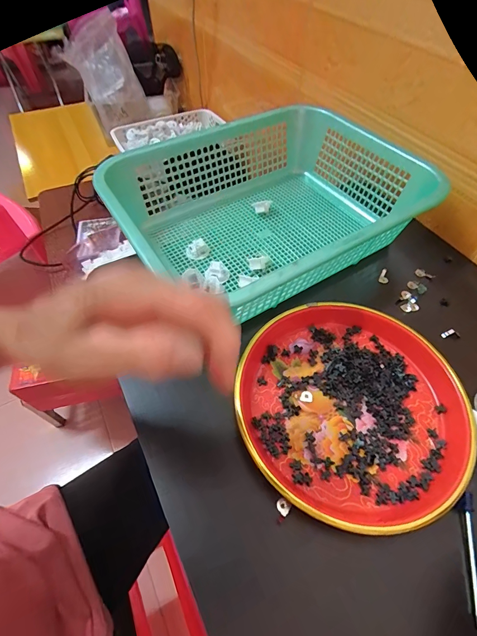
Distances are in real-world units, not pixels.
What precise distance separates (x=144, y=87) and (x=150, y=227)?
2.676 ft

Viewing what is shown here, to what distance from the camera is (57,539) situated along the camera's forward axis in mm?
381

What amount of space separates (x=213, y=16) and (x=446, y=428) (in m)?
0.97

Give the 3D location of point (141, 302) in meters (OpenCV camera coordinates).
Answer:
(-0.048, -0.008, 0.156)

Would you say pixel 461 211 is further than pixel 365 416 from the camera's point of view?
Yes

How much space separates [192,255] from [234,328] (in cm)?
31.5

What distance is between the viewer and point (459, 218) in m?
0.45

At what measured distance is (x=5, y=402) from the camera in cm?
111.0

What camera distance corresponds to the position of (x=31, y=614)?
285 millimetres

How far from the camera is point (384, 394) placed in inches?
12.91

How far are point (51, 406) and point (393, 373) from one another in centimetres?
88.4

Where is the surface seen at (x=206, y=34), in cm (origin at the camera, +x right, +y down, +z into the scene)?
(-7.8, -70.2, 78.7)

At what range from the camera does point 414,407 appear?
325mm

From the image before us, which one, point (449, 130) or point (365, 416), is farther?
point (449, 130)

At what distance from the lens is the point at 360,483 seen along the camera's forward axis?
28.4 centimetres

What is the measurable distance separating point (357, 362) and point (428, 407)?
0.264 feet

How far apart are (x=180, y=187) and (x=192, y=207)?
0.128ft

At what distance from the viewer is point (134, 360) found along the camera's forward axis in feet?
0.49

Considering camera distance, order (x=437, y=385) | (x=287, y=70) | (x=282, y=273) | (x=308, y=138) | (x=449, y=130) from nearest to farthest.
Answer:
(x=282, y=273), (x=437, y=385), (x=449, y=130), (x=308, y=138), (x=287, y=70)

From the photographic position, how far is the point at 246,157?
514 mm

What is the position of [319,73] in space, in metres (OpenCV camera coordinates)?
(0.141, -0.424, 0.550)

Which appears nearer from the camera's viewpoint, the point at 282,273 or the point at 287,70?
the point at 282,273

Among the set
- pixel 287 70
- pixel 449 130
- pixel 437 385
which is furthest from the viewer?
pixel 287 70
